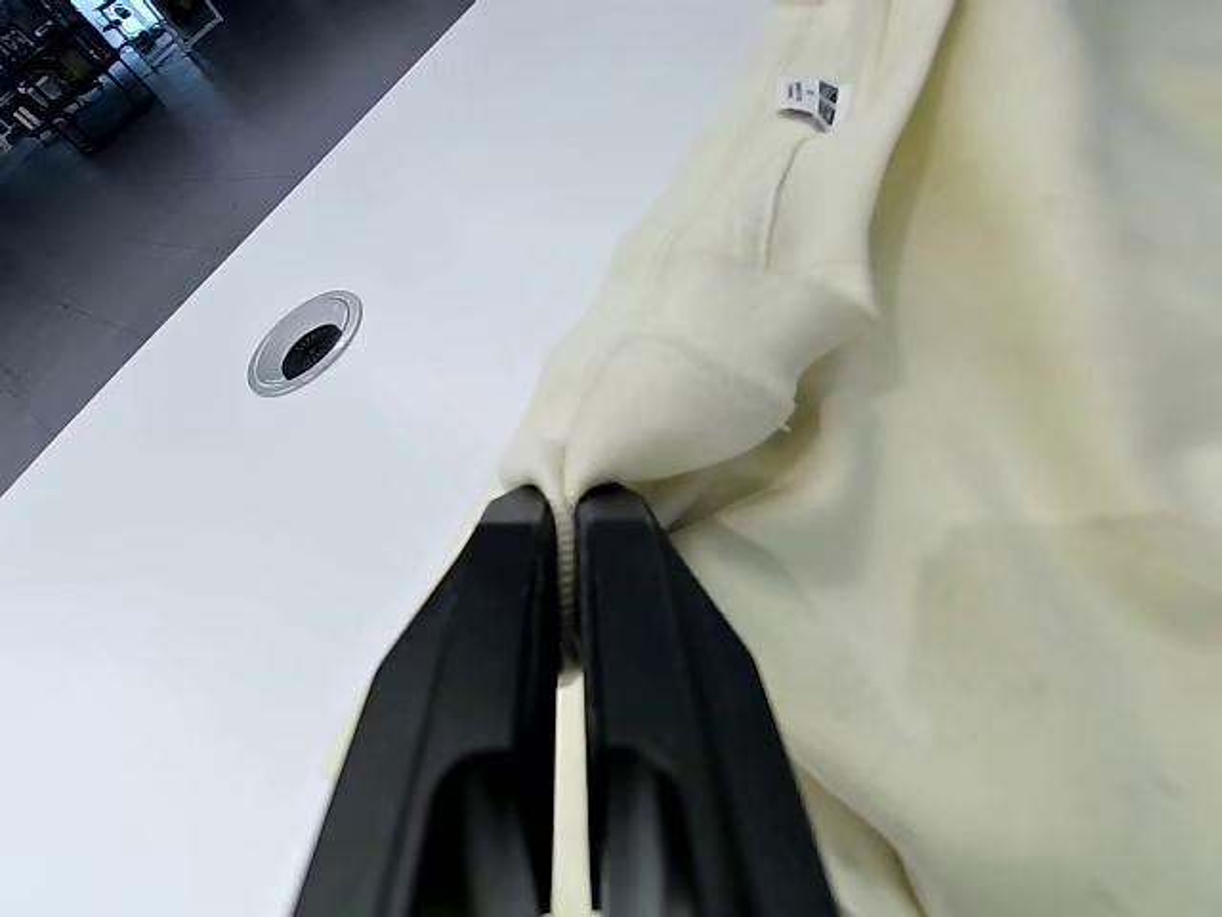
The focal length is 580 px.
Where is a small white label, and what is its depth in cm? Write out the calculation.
Location: (821, 100)
Edge pixels: (778, 101), (846, 107)
Apparent span = sqrt((846 - 778)^2 + (107 - 101)^2) = 68 px
Physical span ≈ 1.7 cm
Depth = focal length * physical span / apparent span = 580 * 1.7 / 68 = 14.5 cm
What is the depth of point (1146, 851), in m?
0.09
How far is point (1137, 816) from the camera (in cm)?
9.3
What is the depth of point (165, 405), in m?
0.28
